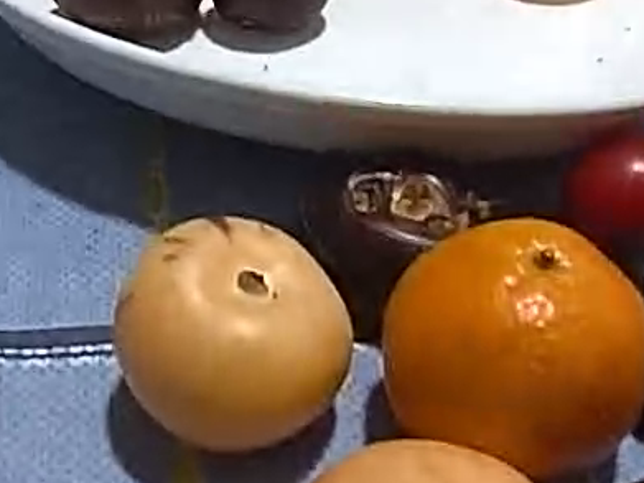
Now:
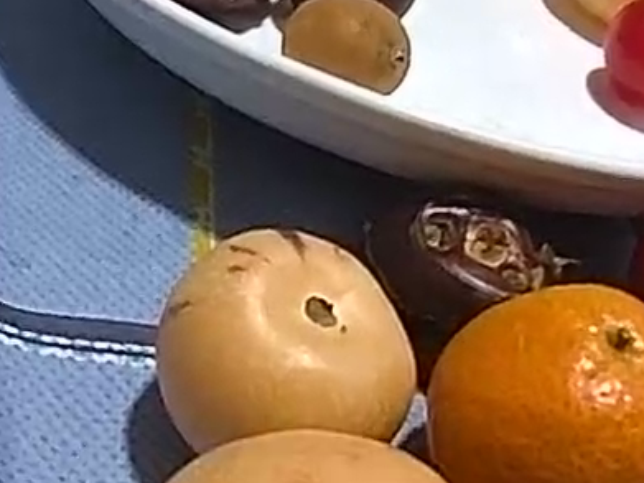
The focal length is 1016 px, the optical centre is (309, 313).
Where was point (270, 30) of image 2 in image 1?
[201, 41]
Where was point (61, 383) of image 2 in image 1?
[43, 389]
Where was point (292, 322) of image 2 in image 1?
[226, 296]
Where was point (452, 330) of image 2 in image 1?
[389, 282]
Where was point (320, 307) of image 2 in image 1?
[251, 279]
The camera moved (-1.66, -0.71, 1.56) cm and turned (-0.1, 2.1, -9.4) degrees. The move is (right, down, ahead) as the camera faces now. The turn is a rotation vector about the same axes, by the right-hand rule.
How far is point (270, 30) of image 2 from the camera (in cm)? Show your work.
Same point in image 1: (201, 41)
Lens distortion: too large to triangulate
Estimated depth ≈ 25.2 cm
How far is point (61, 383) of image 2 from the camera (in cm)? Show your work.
Same point in image 1: (43, 389)
Lens distortion: too large to triangulate
Estimated depth ≈ 17.1 cm
